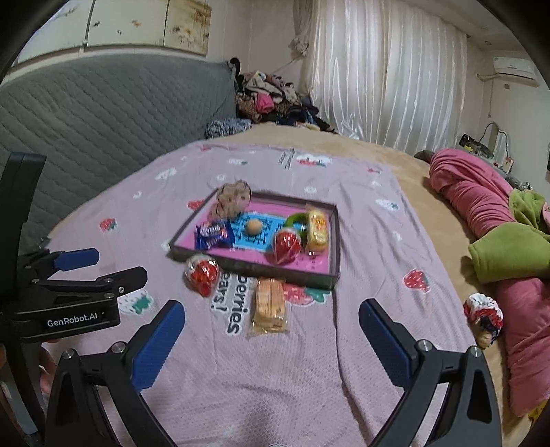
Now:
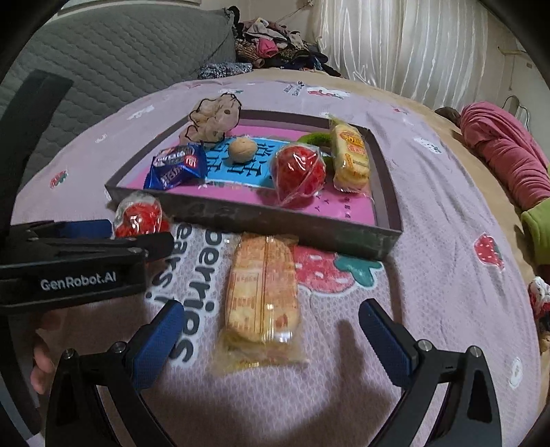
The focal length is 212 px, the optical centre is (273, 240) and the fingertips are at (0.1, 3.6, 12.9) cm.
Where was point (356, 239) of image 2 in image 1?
[315, 280]
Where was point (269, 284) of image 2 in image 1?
[273, 298]
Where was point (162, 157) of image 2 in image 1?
[206, 230]
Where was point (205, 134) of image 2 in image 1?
[229, 213]
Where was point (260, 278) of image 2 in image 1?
[269, 296]
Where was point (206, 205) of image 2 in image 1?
[236, 262]
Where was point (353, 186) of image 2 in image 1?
[317, 250]
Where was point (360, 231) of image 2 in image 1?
[317, 276]
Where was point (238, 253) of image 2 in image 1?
[259, 286]
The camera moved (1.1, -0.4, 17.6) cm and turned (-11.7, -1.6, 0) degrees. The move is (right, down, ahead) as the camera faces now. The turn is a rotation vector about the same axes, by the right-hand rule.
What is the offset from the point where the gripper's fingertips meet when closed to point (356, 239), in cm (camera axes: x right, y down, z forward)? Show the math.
Same point in image 1: (315, 280)
Lens distortion: small
Without the rotation = (315, 280) rotated by (11.7, 1.6, 0) degrees = (320, 236)
Shift in x = 320 - 356 = -36 px
Pixels from centre = 320 - 273 = 47 px
Depth = (focal length * move right - pixels from centre * move ahead) / shift = (212 * 1.1 - 47 * 17.6) / (-36) = (233.2 - 827.2) / (-36) = -594 / (-36) = 16.5 cm
Right of the camera ~ 6.9 cm
Down from the camera ~ -0.1 cm
Offset = (right, down, depth) - fingertips = (6.9, -0.1, 16.5) - (0.1, 3.6, 12.9) = (6.8, -3.7, 3.6) cm
Would the fingertips close on that exact spot? no
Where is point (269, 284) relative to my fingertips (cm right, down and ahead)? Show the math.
Same point in image 1: (273, 298)
Lens distortion: too large to triangulate
Depth by eye ~ 11.6 cm
Right of the camera = (x - centre x) * depth / focal length = (269 - 273) * 11.6 / 212 = -0.2 cm
Down from the camera = (y - centre y) * depth / focal length = (284 - 240) * 11.6 / 212 = 2.4 cm
Offset = (right, down, depth) - fingertips = (-0.2, 2.4, 11.6) - (0.1, 3.6, 12.9) = (-0.3, -1.2, -1.3) cm
Would the fingertips close on that exact spot? maybe
